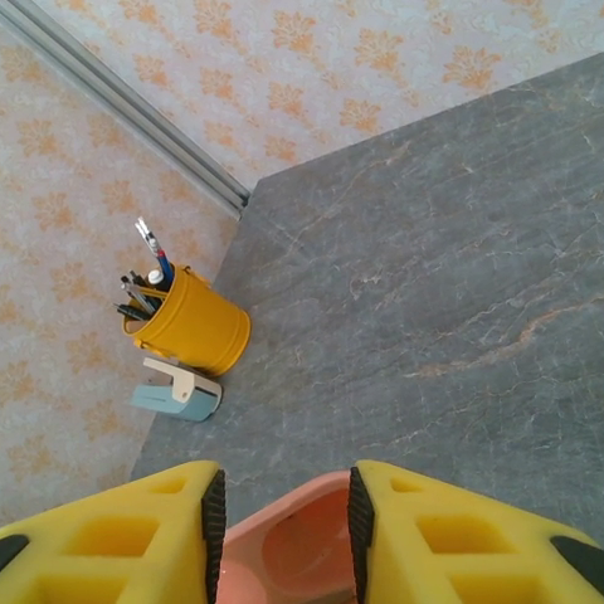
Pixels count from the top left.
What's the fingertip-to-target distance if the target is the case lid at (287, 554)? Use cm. 1.8
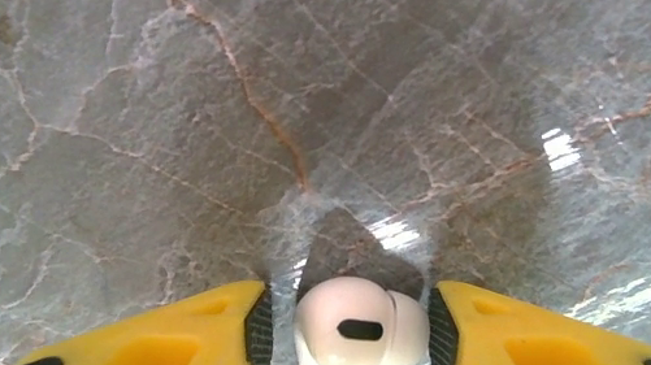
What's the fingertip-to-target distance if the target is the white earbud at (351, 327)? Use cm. 1.2
